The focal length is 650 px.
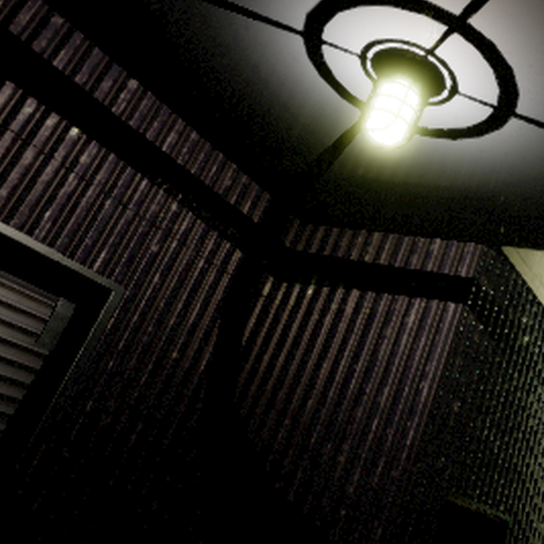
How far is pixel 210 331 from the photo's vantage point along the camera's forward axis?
5905 mm

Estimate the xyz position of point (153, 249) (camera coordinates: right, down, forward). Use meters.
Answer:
(-0.86, -0.20, 5.38)

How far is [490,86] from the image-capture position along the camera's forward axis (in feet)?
10.5

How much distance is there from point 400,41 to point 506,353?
3.47m

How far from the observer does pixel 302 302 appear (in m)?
6.08

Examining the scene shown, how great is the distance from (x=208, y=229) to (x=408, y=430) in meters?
2.33

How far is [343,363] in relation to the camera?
217 inches

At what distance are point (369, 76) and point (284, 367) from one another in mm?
3008

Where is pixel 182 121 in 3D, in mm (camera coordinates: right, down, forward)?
(-679, -1220, 5368)

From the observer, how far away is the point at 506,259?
215 inches

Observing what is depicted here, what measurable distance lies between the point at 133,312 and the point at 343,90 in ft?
8.09

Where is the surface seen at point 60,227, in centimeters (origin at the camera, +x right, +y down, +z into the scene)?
(-138, -34, 484)

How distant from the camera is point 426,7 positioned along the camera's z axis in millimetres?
2863

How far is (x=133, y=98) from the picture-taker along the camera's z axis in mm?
5046

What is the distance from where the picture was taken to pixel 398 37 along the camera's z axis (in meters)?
3.17

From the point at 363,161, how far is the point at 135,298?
6.66 feet

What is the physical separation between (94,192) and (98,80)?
2.59 feet

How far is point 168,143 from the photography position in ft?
17.4

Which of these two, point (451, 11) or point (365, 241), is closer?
point (451, 11)
